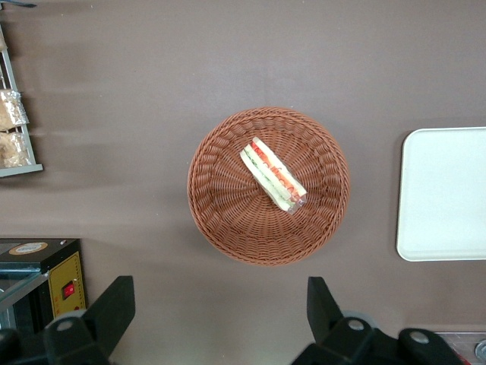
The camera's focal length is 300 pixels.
Prompt: Where does the sandwich @ <273, 174> sit, left or right, with respect to the gripper?
Response: Right

Prompt: Where does the round reddish-brown wicker basket @ <220, 213> sit, left or right, with respect to the gripper?
Response: Left

Prompt: fingertips to the round reddish-brown wicker basket @ <220, 213>, forward component along the gripper's pointing direction only?
Response: 42.0 cm

Prompt: By how much should the gripper move forward to bring its tips level with the sandwich @ <273, 174>?
Response: 33.0 cm

